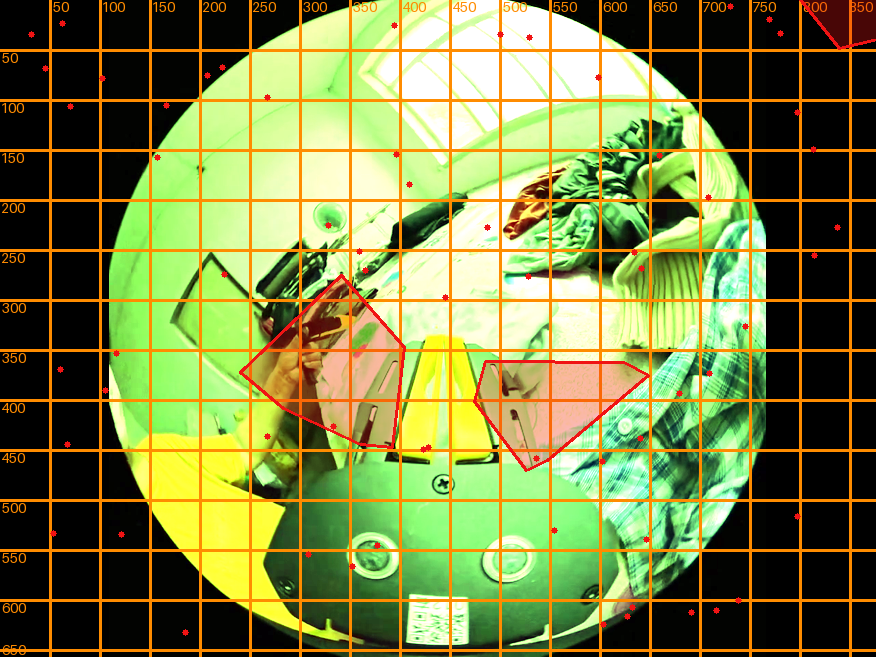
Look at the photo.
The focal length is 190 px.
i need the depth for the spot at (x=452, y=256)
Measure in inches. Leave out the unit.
22.4
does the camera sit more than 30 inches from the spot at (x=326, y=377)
no
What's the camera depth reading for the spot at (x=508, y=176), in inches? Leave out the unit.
49.5
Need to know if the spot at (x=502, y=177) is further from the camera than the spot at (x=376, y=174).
no
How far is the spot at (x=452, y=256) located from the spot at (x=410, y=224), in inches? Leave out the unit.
22.2
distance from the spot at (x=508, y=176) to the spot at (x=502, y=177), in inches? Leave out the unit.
4.1
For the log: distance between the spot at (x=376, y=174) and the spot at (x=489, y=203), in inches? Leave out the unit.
62.8
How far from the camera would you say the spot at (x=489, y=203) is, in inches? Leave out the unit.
33.1
